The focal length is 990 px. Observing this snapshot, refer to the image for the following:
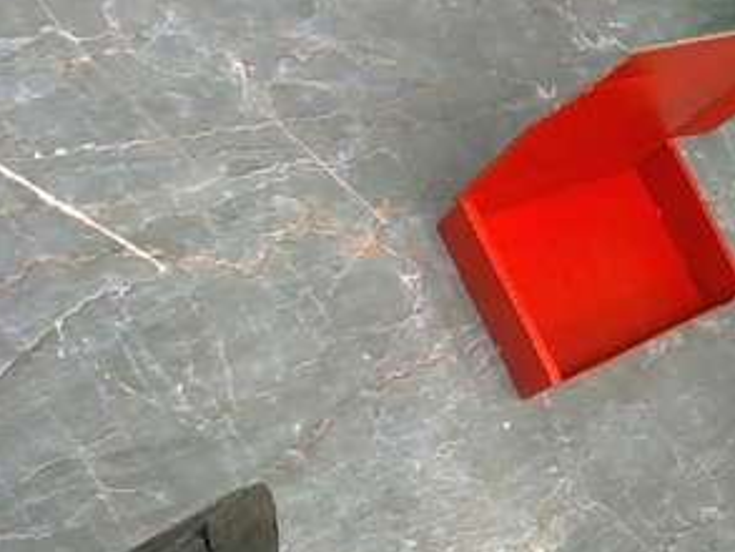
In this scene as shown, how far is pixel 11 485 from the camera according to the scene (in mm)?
305

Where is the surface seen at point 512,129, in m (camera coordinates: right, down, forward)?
(0.065, -0.065, 0.442)

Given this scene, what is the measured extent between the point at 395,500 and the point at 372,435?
2.5cm

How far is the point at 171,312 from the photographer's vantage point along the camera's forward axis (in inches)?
13.61

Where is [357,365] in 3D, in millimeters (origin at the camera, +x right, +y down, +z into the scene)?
(-3, 33, 366)

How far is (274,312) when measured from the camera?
361mm

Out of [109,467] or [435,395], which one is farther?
[435,395]

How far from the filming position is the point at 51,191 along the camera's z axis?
34.6cm

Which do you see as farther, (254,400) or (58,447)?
(254,400)

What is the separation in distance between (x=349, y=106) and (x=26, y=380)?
0.543 ft

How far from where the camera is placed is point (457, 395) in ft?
1.24

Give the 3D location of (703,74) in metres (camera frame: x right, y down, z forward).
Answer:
(0.124, -0.075, 0.356)

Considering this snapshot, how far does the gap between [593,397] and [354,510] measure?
120 mm

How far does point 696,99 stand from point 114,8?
0.722 feet

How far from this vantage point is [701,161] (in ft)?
1.61

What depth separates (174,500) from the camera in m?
0.32

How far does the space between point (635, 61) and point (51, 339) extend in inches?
7.98

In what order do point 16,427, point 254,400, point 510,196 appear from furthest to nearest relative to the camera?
point 510,196 > point 254,400 > point 16,427

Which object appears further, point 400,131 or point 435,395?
point 400,131

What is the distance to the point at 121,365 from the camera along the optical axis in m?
0.33

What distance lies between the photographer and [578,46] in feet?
1.58

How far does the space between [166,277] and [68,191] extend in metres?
0.04

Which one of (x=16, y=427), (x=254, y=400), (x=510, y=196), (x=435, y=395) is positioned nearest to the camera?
(x=16, y=427)
